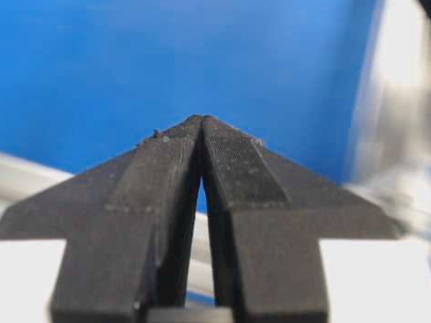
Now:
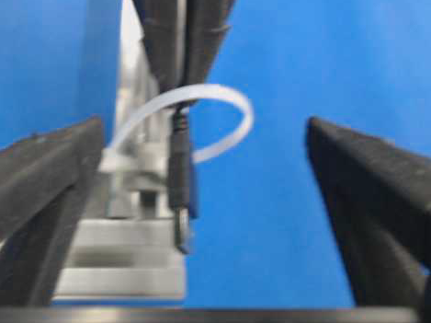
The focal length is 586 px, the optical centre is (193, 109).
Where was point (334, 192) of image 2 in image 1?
on the gripper
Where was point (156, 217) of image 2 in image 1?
hidden
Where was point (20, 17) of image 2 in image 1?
[256, 35]
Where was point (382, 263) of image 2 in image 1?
on the gripper
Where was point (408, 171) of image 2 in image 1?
on the gripper
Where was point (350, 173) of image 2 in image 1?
on the gripper
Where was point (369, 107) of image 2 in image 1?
out of view
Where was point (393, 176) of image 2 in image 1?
on the gripper
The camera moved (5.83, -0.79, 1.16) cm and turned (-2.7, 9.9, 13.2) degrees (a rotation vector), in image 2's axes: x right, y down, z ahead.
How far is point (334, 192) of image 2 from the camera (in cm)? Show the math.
Same point in image 1: it moves with the camera, so can't triangulate
Depth by eye: about 13.4 cm
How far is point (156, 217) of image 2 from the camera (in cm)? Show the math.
Same point in image 1: hidden, so can't triangulate
Depth by eye: about 21.7 cm
